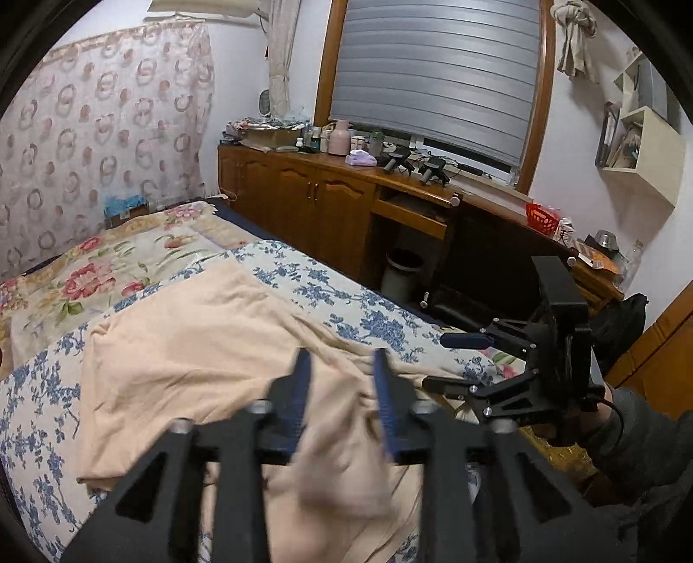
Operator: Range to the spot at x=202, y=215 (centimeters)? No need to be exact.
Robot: 120
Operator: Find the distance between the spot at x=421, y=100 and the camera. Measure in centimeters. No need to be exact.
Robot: 128
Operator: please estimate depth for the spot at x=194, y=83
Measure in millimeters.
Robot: 1312
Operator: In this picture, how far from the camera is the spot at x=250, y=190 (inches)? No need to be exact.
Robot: 71
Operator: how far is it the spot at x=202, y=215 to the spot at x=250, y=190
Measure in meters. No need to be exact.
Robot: 0.71
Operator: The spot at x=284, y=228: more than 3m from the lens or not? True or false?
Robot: false
